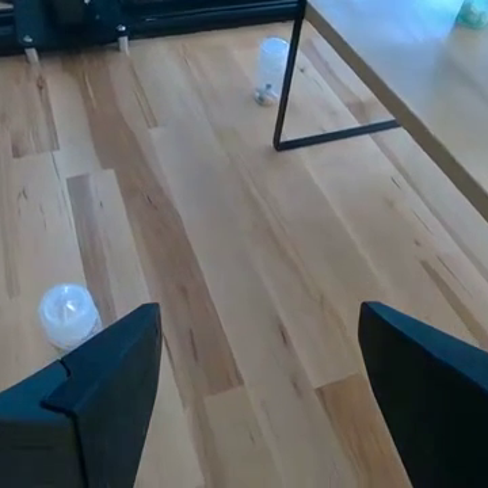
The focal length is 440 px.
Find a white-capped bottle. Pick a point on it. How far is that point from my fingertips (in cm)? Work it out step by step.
Where the fingertips would meet: pixel (267, 319), depth ≈ 10.9 cm
White-capped bottle: pixel (67, 315), depth ≈ 25.8 cm
Forward = object depth - fingertip depth = 25.8 - 10.9 = 14.9 cm
Right of the fingertips ≈ -10.3 cm
Down from the fingertips ≈ 2.3 cm
Straight-line distance = √(forward² + right² + down²) = √(14.9² + (-10.3)² + 2.3²) = 18.3 cm
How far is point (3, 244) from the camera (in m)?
0.36
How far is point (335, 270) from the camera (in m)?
0.36
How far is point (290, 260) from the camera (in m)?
0.36
